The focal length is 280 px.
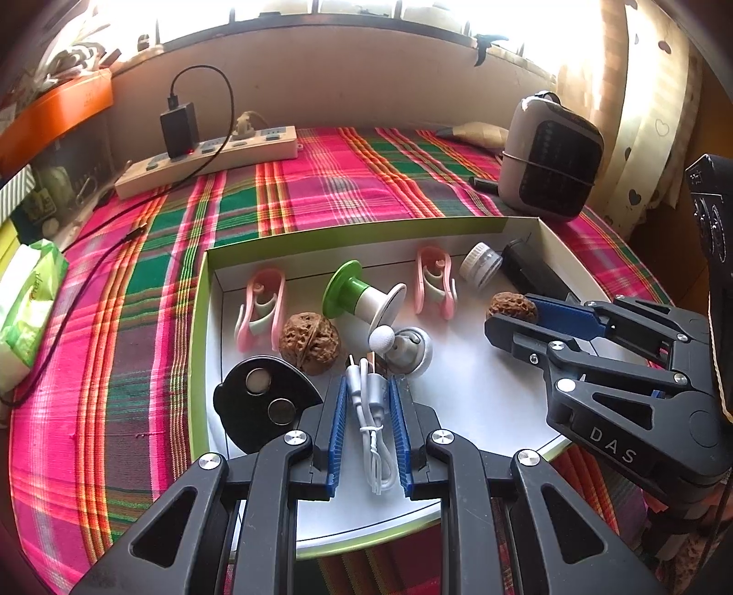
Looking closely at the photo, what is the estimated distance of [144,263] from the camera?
174 mm

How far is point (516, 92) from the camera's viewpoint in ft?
1.29

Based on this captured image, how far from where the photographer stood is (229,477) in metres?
0.06

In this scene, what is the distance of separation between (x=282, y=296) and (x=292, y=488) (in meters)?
0.10

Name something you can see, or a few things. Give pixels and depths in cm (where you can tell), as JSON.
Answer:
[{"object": "black disc holder", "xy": [259, 403], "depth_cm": 10.0}, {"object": "coiled white cable", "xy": [372, 414]}]

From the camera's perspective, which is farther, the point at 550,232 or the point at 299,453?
the point at 550,232

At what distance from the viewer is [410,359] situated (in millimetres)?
124

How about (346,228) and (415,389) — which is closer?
(415,389)

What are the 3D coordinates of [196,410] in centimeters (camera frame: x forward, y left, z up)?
(8.5, 6.2, -3.7)

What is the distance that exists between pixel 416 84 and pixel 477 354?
1.602 feet

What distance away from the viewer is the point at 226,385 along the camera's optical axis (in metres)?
0.10

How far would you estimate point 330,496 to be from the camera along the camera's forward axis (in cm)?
6.5

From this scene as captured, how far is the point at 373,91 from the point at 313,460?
1.724ft

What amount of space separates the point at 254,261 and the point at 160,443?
0.369 ft

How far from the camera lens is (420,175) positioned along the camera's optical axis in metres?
0.29

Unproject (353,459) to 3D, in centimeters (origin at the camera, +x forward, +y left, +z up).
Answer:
(11.0, 0.5, -6.5)

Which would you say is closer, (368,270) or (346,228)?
(346,228)

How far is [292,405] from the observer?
0.10 meters
